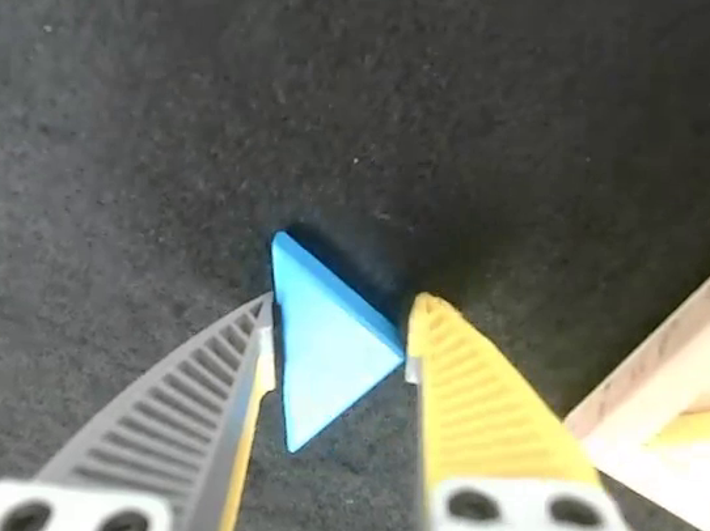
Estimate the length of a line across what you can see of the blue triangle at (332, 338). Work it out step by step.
Real span: about 2.0 cm
Edges: (285, 342), (394, 333)
Apparent span = sqrt((394 - 285)^2 + (342 - 333)^2) = 109 px
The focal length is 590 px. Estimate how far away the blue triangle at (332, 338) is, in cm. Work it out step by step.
Depth = focal length * real span / apparent span = 590 * 2.0 / 109 = 10.8 cm
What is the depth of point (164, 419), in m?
0.089
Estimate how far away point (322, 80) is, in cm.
9.2
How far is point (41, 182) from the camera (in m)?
0.102
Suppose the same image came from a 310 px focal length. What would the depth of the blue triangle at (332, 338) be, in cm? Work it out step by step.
Depth = focal length * real span / apparent span = 310 * 2.0 / 109 = 5.7 cm
